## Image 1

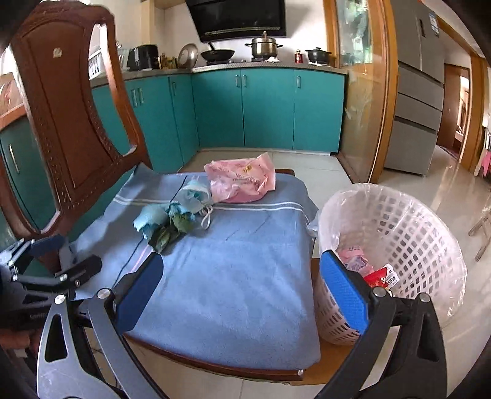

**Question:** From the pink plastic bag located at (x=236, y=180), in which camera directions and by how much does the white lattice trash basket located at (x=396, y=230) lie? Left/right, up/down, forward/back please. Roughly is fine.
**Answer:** right by 33 cm / down by 10 cm / back by 6 cm

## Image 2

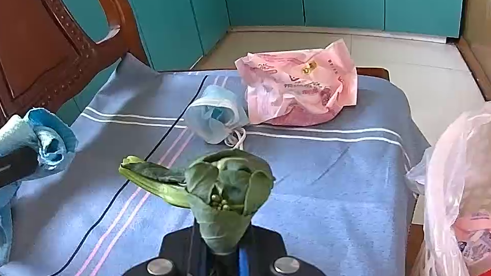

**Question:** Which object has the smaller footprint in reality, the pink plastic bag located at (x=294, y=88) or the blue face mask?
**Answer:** the blue face mask

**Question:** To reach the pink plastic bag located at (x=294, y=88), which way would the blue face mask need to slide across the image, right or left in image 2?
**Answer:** right

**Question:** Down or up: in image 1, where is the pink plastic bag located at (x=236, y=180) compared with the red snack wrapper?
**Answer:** up

